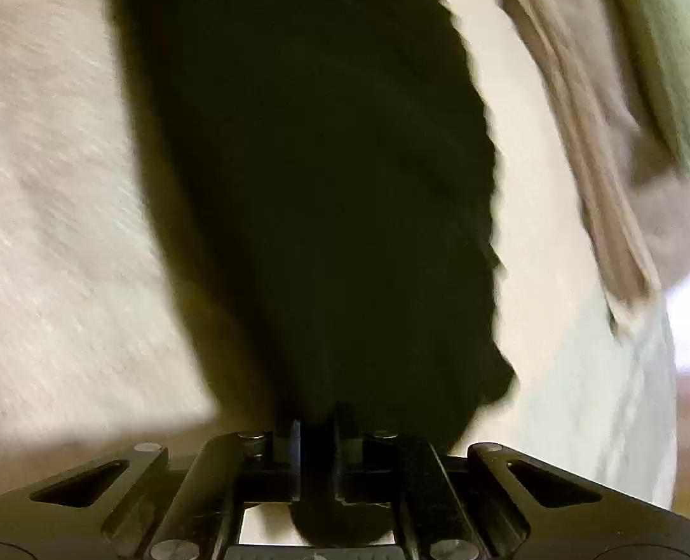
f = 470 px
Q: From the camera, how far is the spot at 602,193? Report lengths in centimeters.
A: 50.7 centimeters
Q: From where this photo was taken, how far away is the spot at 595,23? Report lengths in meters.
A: 0.471 meters
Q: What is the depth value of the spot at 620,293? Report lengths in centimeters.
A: 55.7 centimeters
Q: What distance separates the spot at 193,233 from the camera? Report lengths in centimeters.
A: 17.2 centimeters
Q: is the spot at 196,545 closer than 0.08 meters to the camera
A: yep
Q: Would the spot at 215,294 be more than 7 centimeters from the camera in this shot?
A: yep
